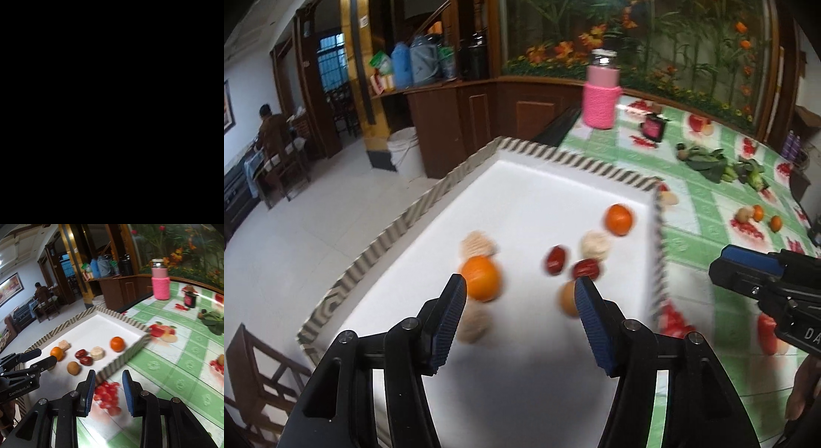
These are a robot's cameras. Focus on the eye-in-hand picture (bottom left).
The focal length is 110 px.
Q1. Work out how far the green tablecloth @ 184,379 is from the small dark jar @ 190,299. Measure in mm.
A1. As the crow flies, the green tablecloth @ 184,379 to the small dark jar @ 190,299 is 329 millimeters.

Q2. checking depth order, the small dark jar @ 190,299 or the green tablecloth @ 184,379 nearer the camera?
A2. In this photo, of the small dark jar @ 190,299 and the green tablecloth @ 184,379, the one closer to the camera is the green tablecloth.

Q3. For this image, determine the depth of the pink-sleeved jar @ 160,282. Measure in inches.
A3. The pink-sleeved jar @ 160,282 appears at a camera distance of 14.4 inches.

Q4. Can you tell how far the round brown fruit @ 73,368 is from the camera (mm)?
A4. The round brown fruit @ 73,368 has a depth from the camera of 192 millimeters.

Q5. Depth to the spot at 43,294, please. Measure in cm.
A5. The range from the camera to the spot at 43,294 is 239.0 centimeters.

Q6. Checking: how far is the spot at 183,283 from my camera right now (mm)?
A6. From the lens, the spot at 183,283 is about 424 millimeters away.

